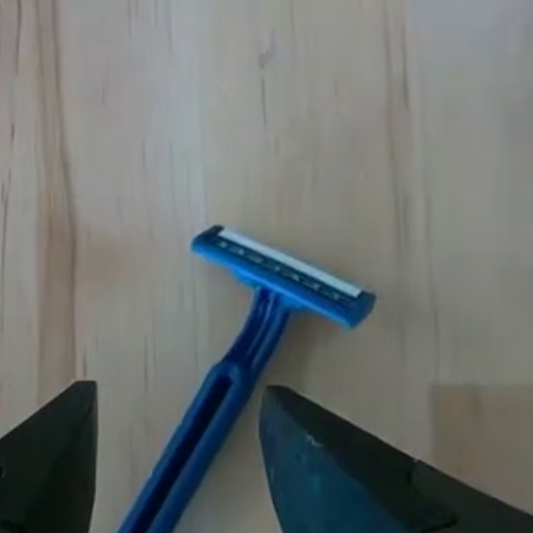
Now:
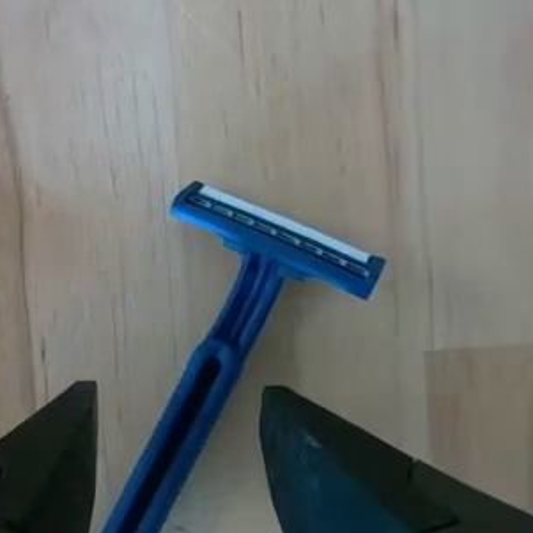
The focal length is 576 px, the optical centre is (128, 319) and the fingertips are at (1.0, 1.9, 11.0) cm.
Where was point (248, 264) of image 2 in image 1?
[259, 297]
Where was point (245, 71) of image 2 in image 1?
[266, 132]
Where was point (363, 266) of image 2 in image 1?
[353, 300]
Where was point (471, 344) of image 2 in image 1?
[478, 381]
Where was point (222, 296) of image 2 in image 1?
[238, 323]
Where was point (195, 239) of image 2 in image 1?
[217, 274]
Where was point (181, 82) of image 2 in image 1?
[210, 143]
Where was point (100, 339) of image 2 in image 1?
[132, 356]
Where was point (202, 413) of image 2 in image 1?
[213, 424]
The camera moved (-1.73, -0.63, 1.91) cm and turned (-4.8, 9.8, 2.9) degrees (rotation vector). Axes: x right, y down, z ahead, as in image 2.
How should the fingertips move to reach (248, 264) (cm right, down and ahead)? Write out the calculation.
In image 1: (259, 297)
Lens distortion: small
Without the rotation = (259, 297) rotated by (4.8, -9.8, -2.9) degrees = (156, 245)
Shift in x = 156 − 248 = -92 px
Pixels from centre = 156 − 128 = 28 px
Depth = (focal length × move right − pixels from centre × move ahead) ÷ shift = (576 × (-1.73) − 28 × 1.91) ÷ (-92) = (-996.48 − 53.48) ÷ (-92) = -1049.96 ÷ (-92) = 11.4 cm
Right of the camera = (x − centre x) × depth ÷ focal length = (248 − 128) × 11.4 ÷ 576 = 2.4 cm
Down from the camera = (y − centre y) × depth ÷ focal length = (264 − 319) × 11.4 ÷ 576 = -1.1 cm
From the fingertips = (right, down, depth) − fingertips = (2.4, -1.1, 11.4) − (1.0, 1.9, 11.0) = (1.4, -3.0, 0.4) cm
Between the fingers? no
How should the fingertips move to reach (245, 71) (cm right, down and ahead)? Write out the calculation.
In image 1: (266, 132)
Lens distortion: small
Without the rotation = (266, 132) rotated by (4.8, -9.8, -2.9) degrees = (157, 78)
Shift in x = 157 − 245 = -88 px
Pixels from centre = 157 − 128 = 29 px
Depth = (focal length × move right − pixels from centre × move ahead) ÷ shift = (576 × (-1.73) − 29 × 1.91) ÷ (-88) = (-996.48 − 55.39) ÷ (-88) = -1051.87 ÷ (-88) = 12.0 cm
Right of the camera = (x − centre x) × depth ÷ focal length = (245 − 128) × 12.0 ÷ 576 = 2.4 cm
Down from the camera = (y − centre y) × depth ÷ focal length = (71 − 319) × 12.0 ÷ 576 = -5.2 cm
From the fingertips = (right, down, depth) − fingertips = (2.4, -5.2, 12.0) − (1.0, 1.9, 11.0) = (1.4, -7.1, 1.0) cm
Between the fingers? no
